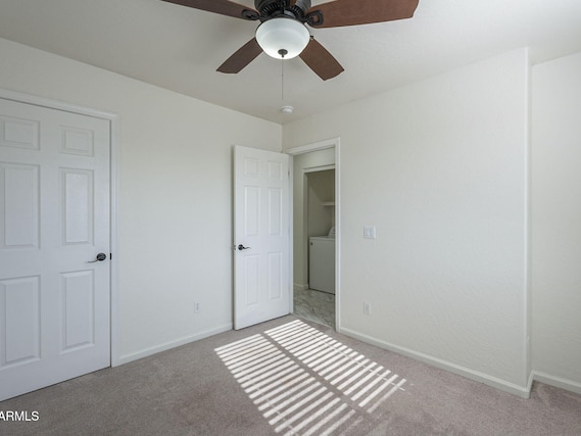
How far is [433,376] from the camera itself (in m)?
2.42

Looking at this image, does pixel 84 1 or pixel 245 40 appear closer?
pixel 84 1

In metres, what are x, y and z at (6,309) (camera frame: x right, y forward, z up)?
(-1.97, 2.14, -0.64)

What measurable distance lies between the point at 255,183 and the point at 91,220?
1.66 meters

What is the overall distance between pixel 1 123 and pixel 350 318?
3317 millimetres

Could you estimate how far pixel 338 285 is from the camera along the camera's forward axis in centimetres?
332

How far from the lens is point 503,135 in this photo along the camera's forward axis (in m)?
2.24

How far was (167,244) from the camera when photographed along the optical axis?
292 cm

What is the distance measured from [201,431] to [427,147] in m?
2.66

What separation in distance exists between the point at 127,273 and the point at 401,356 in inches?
100

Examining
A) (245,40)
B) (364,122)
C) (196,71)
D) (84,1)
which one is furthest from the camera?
(364,122)

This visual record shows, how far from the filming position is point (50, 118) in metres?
2.29

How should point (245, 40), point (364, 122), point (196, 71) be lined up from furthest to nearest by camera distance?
point (364, 122), point (196, 71), point (245, 40)

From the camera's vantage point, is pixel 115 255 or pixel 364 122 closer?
pixel 115 255

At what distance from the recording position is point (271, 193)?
3.70m

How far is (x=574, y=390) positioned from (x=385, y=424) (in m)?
1.50

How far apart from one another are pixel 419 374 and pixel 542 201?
5.41 ft

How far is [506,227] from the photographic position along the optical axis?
7.33 feet

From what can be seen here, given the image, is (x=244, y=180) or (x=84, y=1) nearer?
(x=84, y=1)

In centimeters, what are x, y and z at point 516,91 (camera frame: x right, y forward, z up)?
(162, 218, 91)

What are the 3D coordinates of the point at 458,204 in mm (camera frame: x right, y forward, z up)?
(1365, 2470, 107)

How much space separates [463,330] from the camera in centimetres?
244

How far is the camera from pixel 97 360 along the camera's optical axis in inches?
98.6
